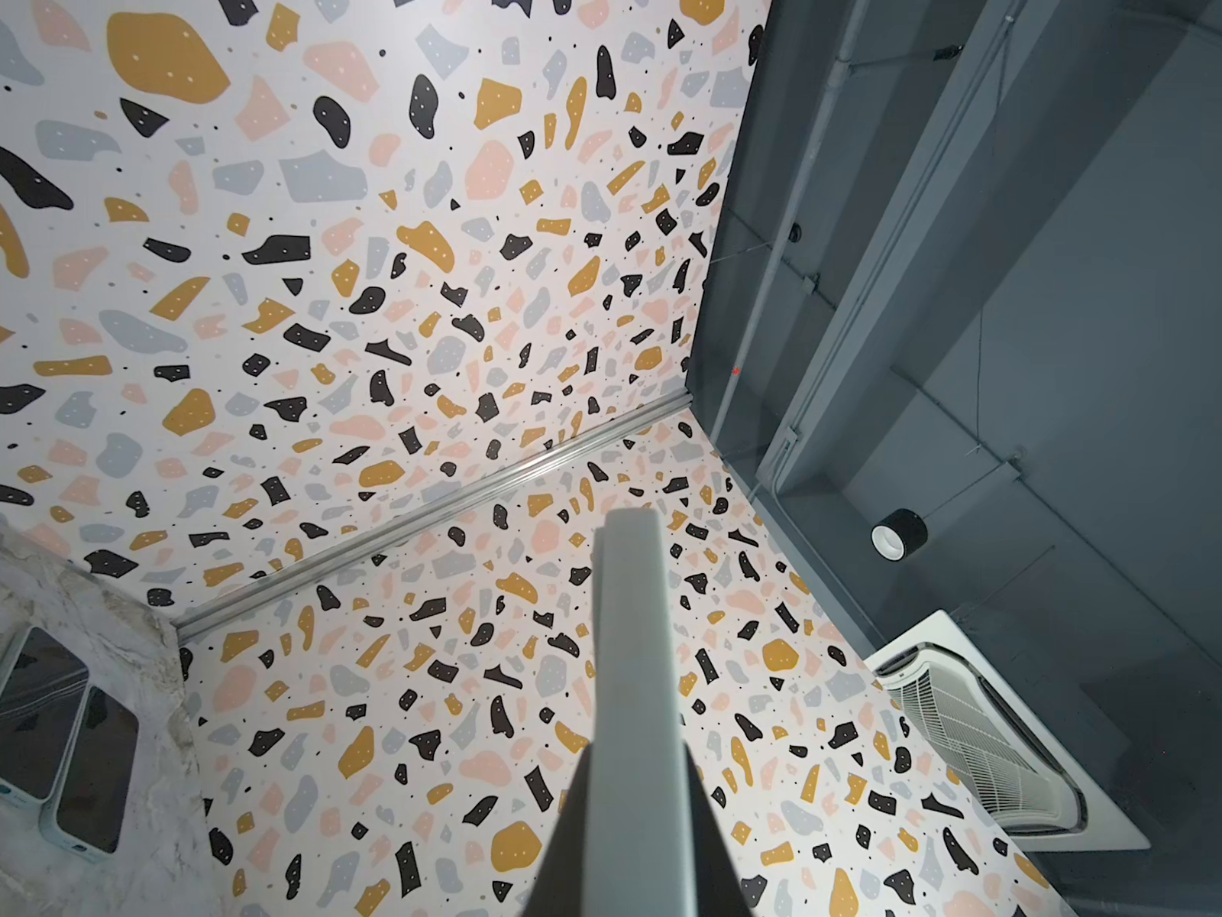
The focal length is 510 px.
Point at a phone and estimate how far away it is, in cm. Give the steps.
Location: (82, 816)
Edge pixels: (71, 850), (125, 707)
Size in pixels = sqrt((125 - 71)**2 + (850 - 707)**2) = 153 px
Actual size ~ 13.7 cm
Depth = focal length * actual size / size in pixels = 510 * 13.7 / 153 = 45.7 cm
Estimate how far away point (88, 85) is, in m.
0.37
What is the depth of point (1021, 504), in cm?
251.0
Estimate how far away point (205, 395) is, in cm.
56.3
